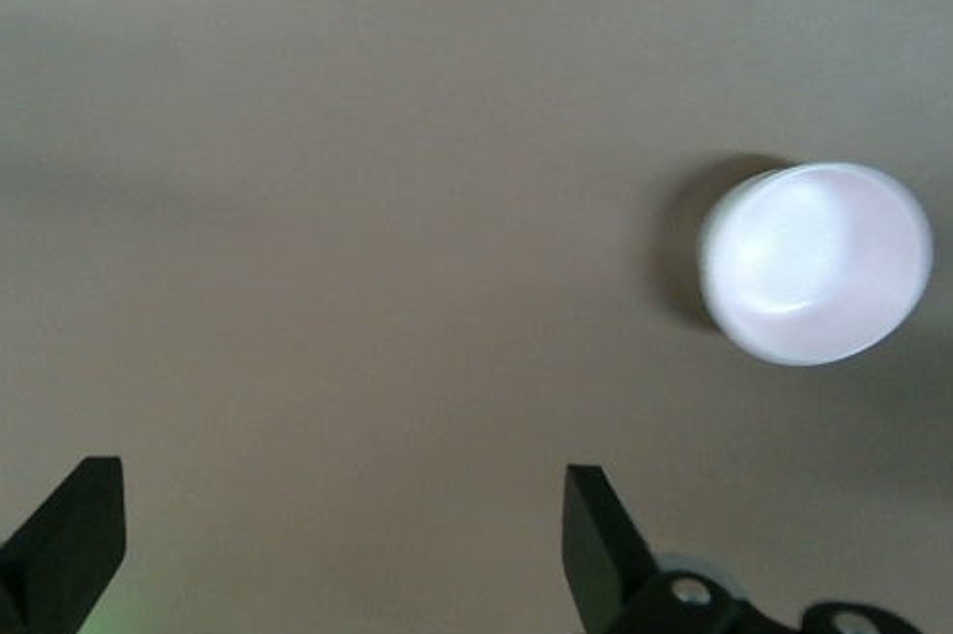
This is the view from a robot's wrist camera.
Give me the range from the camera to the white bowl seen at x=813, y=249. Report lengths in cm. That's 44.0 cm.
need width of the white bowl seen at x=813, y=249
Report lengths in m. 0.124 m or so.
